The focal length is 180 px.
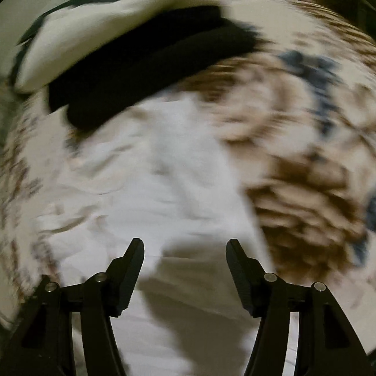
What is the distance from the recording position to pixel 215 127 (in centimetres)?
20.6

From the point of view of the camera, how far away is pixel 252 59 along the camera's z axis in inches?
7.62

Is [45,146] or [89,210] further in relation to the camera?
[45,146]

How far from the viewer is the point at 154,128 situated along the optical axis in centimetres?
24.2

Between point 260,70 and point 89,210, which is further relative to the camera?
point 89,210

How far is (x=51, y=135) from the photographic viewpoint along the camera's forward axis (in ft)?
1.30

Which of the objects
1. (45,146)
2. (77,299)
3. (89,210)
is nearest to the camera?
(77,299)

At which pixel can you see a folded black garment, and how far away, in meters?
(150, 66), 0.211 meters

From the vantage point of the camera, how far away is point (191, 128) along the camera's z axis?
0.22 m

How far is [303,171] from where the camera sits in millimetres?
164

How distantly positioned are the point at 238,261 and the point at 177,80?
0.25 meters

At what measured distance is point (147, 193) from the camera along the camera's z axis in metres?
0.23

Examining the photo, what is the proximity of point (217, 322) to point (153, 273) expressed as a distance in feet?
0.36

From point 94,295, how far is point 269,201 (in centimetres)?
17.5

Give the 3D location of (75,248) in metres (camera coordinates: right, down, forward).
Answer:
(-0.227, 0.120, 0.290)

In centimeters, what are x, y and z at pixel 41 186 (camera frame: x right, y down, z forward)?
(-41.5, -1.1, 38.1)

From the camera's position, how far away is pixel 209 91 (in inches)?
8.42

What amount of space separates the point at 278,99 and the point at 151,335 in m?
0.37
